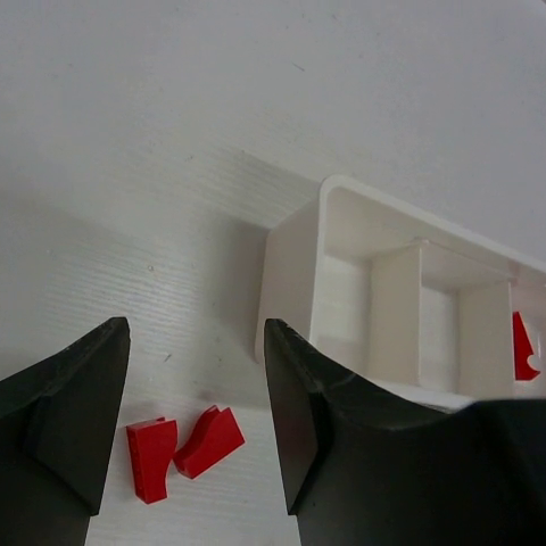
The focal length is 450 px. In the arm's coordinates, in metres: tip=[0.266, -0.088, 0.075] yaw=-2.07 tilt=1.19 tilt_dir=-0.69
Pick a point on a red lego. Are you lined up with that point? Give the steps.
Red lego: pixel (215, 437)
Where the gripper would land if lowered vertically: (139, 348)
Gap right in the image ≈ 0.035 m
Gap up in the image ≈ -0.041 m
Image right, in the arm's axes = (cos(yaw), sin(yaw)) = (cos(-2.07), sin(-2.07)) = (-0.479, -0.878)
Image up, in the arm's axes = (-sin(yaw), cos(yaw)) = (0.878, -0.479)
Move = gap right × image right + gap up × image up = 0.035 × (-0.479, -0.878) + (-0.041) × (0.878, -0.479) = (-0.053, -0.011) m
Goal = tip + move = (0.266, -0.088) + (-0.053, -0.011) = (0.213, -0.099) m
Distance to move = √((-0.053)² + (-0.011)²) = 0.054 m
Lined up (within 0.02 m)? 0.054 ≥ 0.02, so no
